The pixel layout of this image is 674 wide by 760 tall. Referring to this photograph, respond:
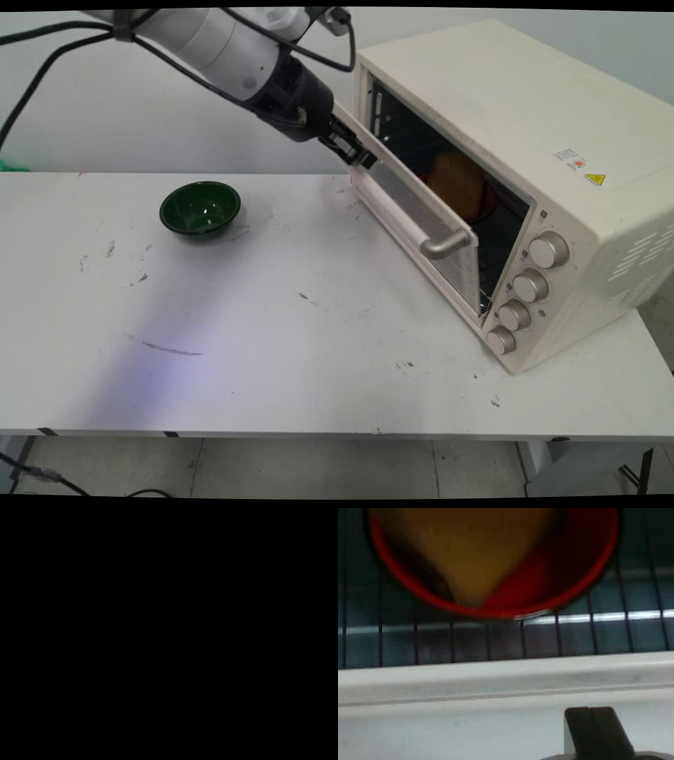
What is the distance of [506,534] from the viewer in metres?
0.44

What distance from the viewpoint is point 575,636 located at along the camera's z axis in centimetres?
45.7

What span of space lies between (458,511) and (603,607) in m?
0.12

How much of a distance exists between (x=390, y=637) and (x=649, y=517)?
0.669 feet

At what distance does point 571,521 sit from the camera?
455mm

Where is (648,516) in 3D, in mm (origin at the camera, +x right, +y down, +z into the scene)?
(102, -84, 501)

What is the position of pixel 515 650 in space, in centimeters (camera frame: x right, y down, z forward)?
(0.6, 1.1, 45.0)

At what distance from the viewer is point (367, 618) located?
45.9 cm

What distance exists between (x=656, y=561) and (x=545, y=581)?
0.09 m

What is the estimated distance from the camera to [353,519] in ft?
1.61

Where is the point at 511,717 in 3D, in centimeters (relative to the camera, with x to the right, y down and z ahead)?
(0.4, 5.5, 44.4)

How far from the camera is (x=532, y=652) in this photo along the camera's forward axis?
17.76 inches

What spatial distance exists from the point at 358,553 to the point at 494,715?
0.489ft

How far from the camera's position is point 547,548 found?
1.501 feet

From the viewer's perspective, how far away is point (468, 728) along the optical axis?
439 mm

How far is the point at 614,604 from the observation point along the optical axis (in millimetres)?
468

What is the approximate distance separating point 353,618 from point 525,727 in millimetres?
137

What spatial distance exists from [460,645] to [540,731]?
0.08 m
